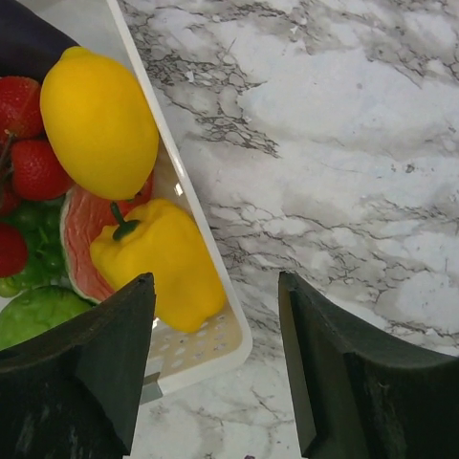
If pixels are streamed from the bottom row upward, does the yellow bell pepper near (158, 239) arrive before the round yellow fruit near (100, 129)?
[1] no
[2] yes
2
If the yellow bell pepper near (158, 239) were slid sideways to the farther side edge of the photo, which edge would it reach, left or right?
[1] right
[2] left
1
